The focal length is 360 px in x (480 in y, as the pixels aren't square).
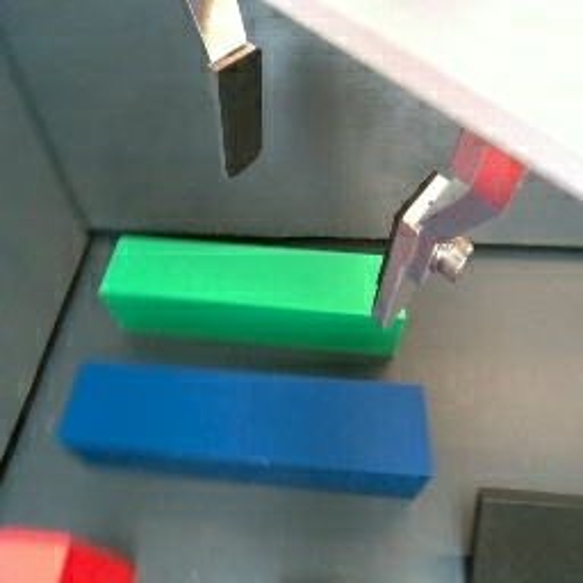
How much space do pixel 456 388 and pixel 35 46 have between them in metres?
0.377

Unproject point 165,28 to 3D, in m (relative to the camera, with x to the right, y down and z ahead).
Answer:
(-0.094, -0.157, 0.278)

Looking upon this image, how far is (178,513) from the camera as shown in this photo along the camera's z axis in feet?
0.681

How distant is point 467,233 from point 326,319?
0.440 ft

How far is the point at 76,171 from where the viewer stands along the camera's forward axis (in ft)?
0.983

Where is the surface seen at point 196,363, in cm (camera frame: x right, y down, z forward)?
(-6.2, 3.7, 25.1)

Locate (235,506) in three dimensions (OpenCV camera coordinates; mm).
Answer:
(-29, 93, 208)

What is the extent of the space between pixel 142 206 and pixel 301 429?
0.656ft

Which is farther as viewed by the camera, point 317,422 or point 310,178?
point 310,178

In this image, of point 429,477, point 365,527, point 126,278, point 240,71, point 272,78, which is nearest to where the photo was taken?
point 240,71

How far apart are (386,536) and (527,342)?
0.143 meters

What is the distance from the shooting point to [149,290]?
0.772ft

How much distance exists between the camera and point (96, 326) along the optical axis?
268 millimetres

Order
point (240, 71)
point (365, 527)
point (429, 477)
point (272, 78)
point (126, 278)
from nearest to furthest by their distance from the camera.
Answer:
point (240, 71)
point (429, 477)
point (365, 527)
point (126, 278)
point (272, 78)

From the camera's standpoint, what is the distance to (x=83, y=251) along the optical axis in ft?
0.961

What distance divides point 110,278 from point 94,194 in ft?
0.300

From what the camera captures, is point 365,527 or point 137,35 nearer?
point 365,527

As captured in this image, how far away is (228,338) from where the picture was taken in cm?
25.6

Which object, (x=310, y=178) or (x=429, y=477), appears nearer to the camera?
(x=429, y=477)

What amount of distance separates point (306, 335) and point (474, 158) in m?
0.157

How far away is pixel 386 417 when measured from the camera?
18.9cm

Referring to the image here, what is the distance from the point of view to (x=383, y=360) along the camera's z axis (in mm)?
245

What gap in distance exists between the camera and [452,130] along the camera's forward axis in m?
0.264
